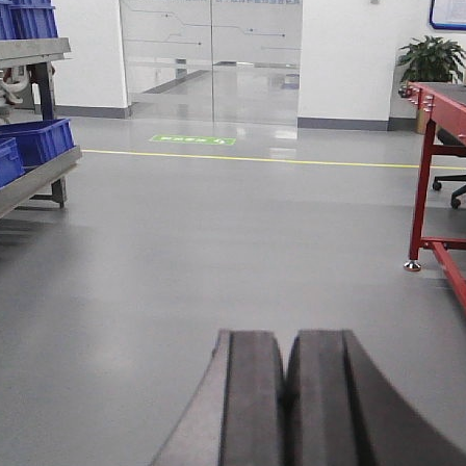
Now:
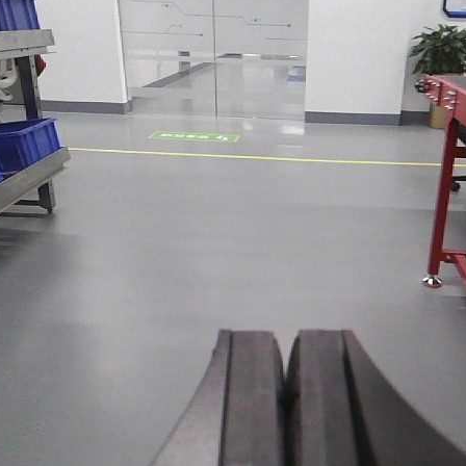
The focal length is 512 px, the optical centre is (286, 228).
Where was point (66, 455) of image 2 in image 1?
[94, 400]
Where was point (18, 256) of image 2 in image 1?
[36, 243]
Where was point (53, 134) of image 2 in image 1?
[68, 133]
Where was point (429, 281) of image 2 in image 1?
[409, 266]
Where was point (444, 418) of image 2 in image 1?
[418, 374]
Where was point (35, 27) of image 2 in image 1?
[54, 35]
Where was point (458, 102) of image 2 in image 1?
[434, 105]
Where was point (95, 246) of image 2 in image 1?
[105, 235]
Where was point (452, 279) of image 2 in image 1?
[430, 264]
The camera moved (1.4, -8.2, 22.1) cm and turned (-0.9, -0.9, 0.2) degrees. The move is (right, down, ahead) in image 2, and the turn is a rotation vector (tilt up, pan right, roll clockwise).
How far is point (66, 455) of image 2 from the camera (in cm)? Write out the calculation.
Match in image 1: (94, 400)
Lens distortion: small
With the camera's turn undone = (94, 400) rotated by (0.9, 0.9, -0.2) degrees = (105, 391)
Shift in y = 391 − 455 = -64 px
Pixels from centre = 391 − 228 = 163 px
Depth = (focal length × move down − pixels from centre × move ahead) / shift = (512 × (-8.2) − 163 × 22.1) / (-64) = (-4198.4 − 3602.3) / (-64) = -7800.7 / (-64) = 121.9 cm
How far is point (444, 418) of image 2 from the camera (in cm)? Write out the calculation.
Match in image 1: (418, 374)
Lens distortion: small
With the camera's turn undone = (418, 374) rotated by (0.9, 0.9, -0.2) degrees = (427, 365)
Shift in y = 365 − 418 = -53 px
Pixels from centre = 365 − 228 = 137 px
Depth = (focal length × move down − pixels from centre × move ahead) / shift = (512 × (-8.2) − 137 × 22.1) / (-53) = (-4198.4 − 3027.7) / (-53) = -7226.1 / (-53) = 136.3 cm
